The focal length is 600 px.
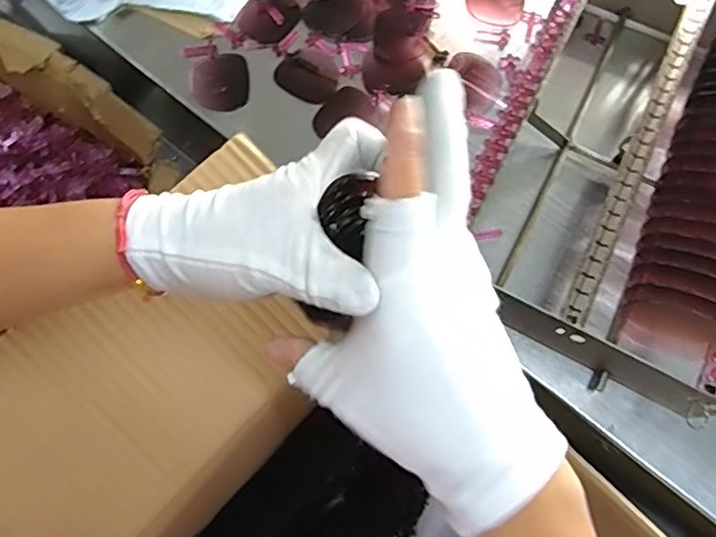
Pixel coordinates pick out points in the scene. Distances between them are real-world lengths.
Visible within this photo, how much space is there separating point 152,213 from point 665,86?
368 mm

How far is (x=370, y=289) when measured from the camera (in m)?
0.23

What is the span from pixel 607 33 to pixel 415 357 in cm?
41.3

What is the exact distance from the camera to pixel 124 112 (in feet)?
1.67

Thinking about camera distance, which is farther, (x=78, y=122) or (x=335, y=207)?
(x=78, y=122)

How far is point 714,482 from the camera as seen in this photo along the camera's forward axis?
0.40 metres

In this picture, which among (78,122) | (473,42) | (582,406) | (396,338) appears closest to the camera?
(396,338)

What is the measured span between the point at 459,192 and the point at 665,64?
0.947 feet

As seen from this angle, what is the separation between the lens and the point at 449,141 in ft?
0.78

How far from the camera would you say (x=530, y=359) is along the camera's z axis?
0.43 meters

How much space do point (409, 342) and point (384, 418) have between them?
0.109 ft

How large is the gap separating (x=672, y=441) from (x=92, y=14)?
0.56 meters

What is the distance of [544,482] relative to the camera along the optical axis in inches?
9.05

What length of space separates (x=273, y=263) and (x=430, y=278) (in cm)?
6.4

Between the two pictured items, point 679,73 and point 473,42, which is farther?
point 473,42

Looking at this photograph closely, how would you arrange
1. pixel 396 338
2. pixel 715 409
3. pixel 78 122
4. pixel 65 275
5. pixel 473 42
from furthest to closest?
pixel 78 122, pixel 473 42, pixel 715 409, pixel 65 275, pixel 396 338

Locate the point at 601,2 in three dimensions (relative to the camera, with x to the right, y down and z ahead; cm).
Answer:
(21.3, -23.3, 51.2)

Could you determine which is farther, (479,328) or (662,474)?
(662,474)

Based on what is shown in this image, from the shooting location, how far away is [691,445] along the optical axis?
41.2 cm

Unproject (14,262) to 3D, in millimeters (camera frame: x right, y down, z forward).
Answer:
(-154, -3, 268)

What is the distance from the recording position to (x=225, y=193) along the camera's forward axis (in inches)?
10.62

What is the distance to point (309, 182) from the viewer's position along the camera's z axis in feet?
0.86

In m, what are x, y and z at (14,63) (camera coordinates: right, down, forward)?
(-0.307, -0.184, 0.520)
